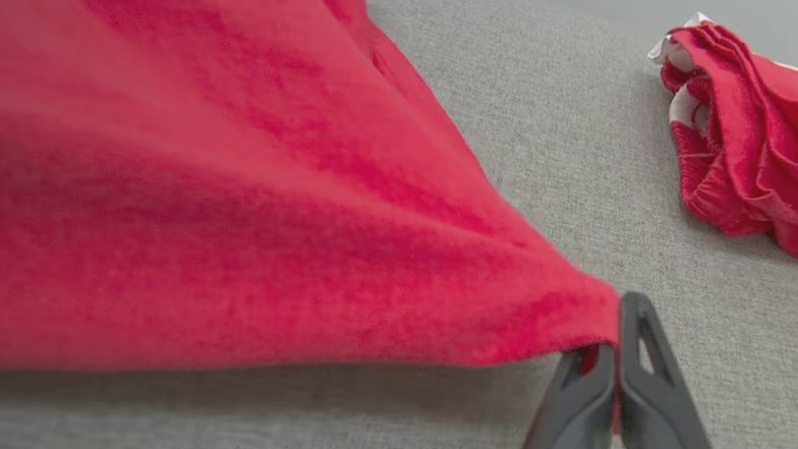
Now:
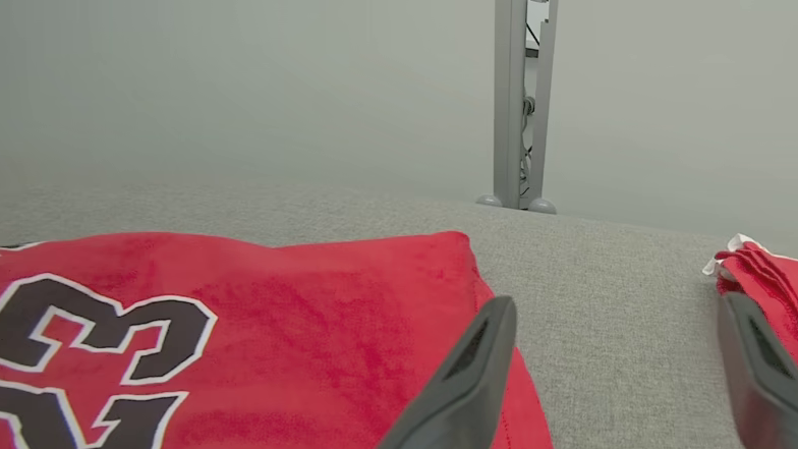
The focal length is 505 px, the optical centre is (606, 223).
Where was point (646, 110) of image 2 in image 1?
out of view
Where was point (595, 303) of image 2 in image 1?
[507, 66]
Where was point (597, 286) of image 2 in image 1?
[515, 50]
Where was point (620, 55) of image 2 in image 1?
out of view
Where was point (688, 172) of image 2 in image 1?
out of view
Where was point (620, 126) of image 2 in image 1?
out of view
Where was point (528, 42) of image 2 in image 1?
out of view
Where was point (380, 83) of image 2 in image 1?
out of view
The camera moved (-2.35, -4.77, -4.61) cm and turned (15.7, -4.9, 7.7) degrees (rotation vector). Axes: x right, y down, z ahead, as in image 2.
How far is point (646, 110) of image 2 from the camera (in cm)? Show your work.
Same point in image 1: out of view, so can't triangulate
Depth by eye ≈ 63.6 cm
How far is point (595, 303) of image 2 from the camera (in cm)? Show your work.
Same point in image 1: (507, 66)
Lens distortion: small
Corrected for the turn = (507, 66) rotated by (-15.7, 4.9, -7.7) degrees = (545, 221)
Shift in y = 221 − 303 = -82 px
Pixels from centre = 221 − 223 = -2 px
Depth = (focal length × move down − pixels from centre × move ahead) ÷ shift = (505 × (-4.77) − (-2) × (-4.61)) ÷ (-82) = (-2408.85 − 9.22) ÷ (-82) = -2418.07 ÷ (-82) = 29.5 cm
